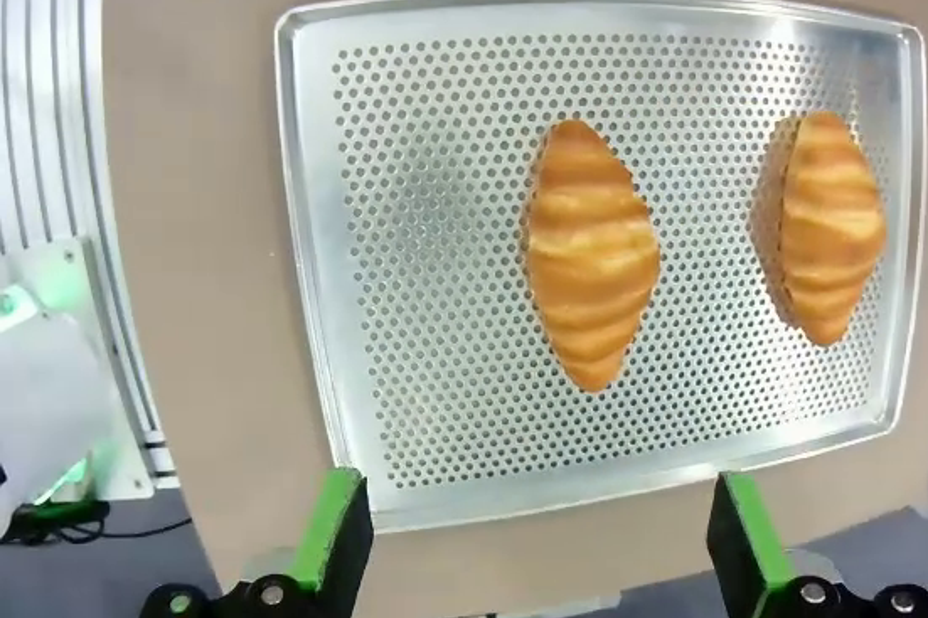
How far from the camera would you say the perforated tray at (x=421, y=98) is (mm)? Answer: It's about 303 mm away.
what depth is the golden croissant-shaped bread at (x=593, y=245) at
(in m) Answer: It's 0.295 m away.
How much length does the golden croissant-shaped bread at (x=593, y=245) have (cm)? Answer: That's around 14.2 cm.
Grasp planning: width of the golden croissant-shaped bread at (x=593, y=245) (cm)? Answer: roughly 6.8 cm
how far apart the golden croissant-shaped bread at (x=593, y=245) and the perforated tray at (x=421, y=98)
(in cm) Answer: My estimate is 11.9 cm.
